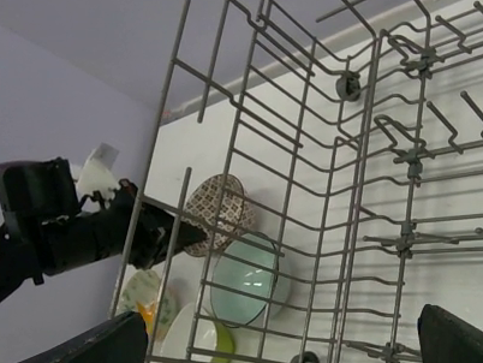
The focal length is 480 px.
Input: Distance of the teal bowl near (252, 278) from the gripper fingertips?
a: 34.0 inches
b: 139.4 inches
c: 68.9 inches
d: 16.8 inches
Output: d
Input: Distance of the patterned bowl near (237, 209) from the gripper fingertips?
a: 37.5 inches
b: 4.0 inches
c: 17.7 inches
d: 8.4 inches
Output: c
